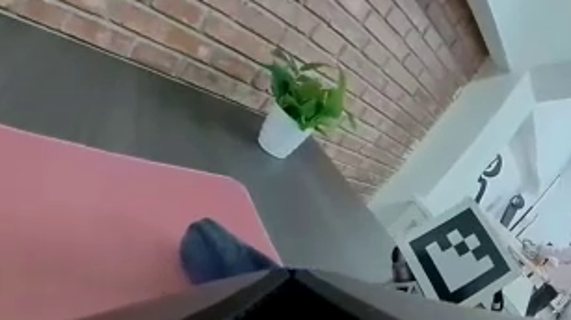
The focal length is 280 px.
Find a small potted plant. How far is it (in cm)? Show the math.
Position in the image: (307, 103)
Edges: (275, 102), (348, 112)
Span in pixels = sqrt((348 - 275)**2 + (112 - 102)**2) = 74 px
True span ~ 15.1 cm
Distance = focal length * true span / span in pixels = 280 * 15.1 / 74 = 57.1 cm
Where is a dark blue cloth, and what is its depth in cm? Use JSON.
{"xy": [212, 252], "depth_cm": 24.0}
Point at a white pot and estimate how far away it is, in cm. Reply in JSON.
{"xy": [281, 133], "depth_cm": 57.0}
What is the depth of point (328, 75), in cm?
79.3
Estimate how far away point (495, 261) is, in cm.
14.8
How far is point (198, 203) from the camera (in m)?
0.34
